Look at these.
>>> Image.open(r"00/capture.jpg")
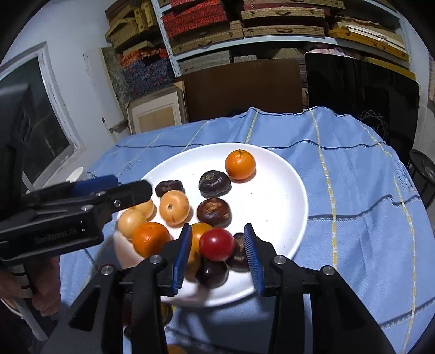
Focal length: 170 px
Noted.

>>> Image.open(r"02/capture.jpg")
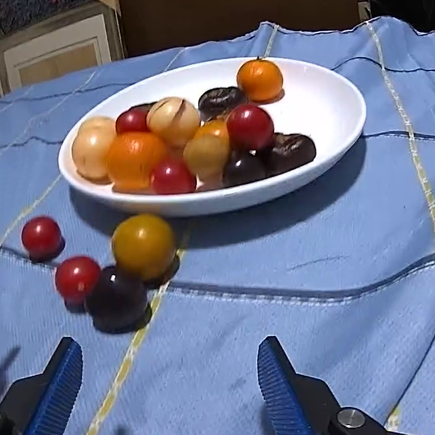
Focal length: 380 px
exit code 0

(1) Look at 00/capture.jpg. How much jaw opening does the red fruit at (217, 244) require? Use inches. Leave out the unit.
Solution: 1.2
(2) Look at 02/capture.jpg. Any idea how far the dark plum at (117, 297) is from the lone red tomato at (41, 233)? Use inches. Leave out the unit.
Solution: 3.7
